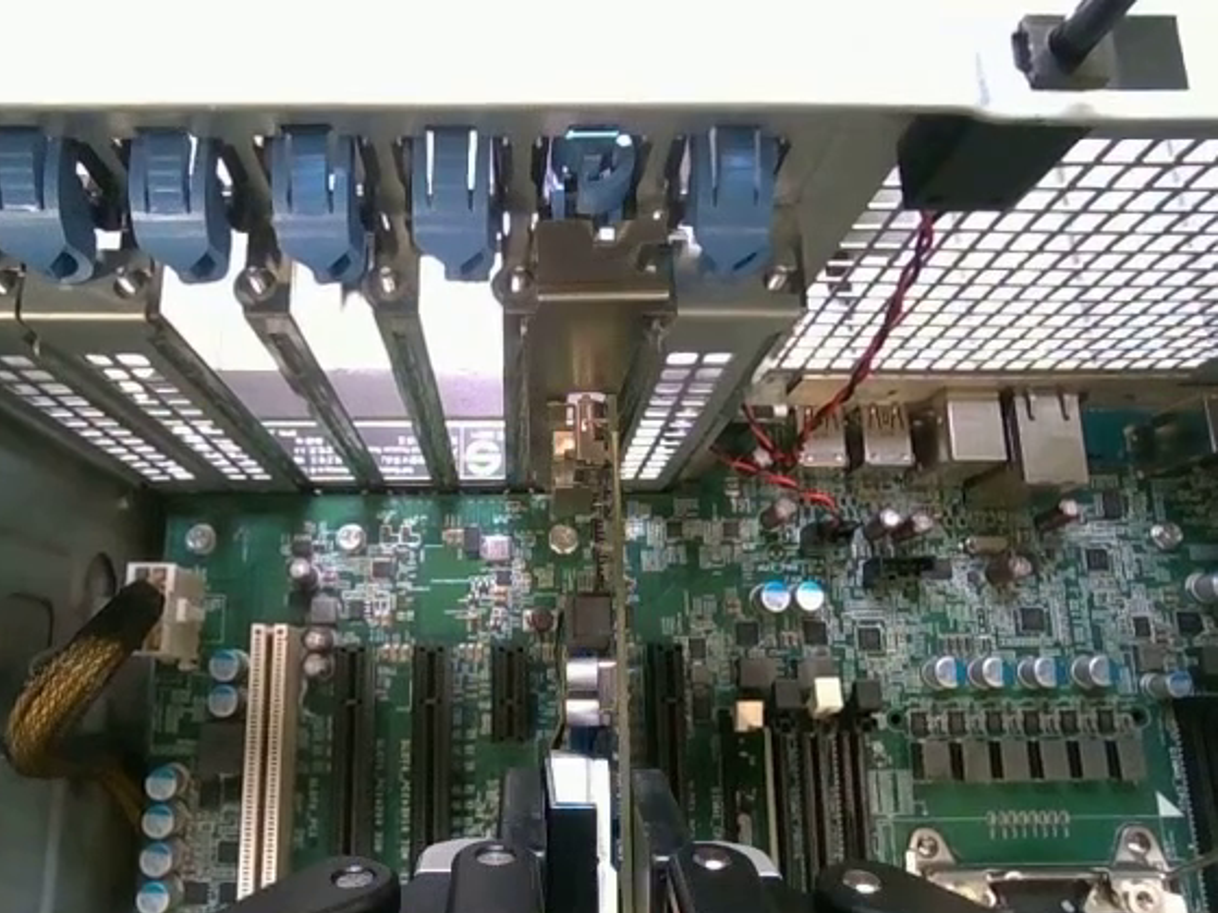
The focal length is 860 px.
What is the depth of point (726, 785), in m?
0.224
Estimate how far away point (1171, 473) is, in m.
0.241
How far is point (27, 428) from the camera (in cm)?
18.3
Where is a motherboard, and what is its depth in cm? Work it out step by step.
Pixel: (924, 680)
Endpoints: (156, 676), (1185, 731)
Apparent size = sqrt((1185 - 156)^2 + (731 - 676)^2) = 1030 px
Physical size: about 27.6 cm
Depth = focal length * physical size / apparent size = 860 * 27.6 / 1030 = 23.0 cm
